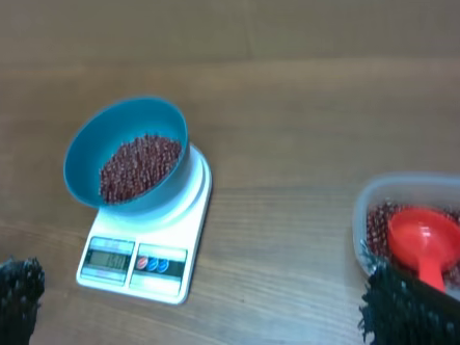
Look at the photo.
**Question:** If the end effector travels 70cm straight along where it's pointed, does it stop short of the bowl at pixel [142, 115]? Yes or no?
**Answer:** no

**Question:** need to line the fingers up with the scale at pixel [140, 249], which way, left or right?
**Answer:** left

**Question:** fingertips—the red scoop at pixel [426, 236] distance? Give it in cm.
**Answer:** 33.5

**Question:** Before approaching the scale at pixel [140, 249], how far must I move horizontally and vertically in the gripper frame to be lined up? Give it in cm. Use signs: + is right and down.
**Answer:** [-8.7, 21.4]

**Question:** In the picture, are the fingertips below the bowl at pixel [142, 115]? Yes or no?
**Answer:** yes

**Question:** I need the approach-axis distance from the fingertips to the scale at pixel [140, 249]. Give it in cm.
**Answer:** 26.7

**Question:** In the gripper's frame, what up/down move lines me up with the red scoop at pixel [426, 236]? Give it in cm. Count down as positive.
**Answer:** 14.4

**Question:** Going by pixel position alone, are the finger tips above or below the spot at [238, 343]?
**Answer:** above

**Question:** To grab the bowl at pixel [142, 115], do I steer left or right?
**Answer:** left

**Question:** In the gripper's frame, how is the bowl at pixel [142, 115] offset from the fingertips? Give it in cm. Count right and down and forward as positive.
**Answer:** [-9.6, 7.7, 39.4]

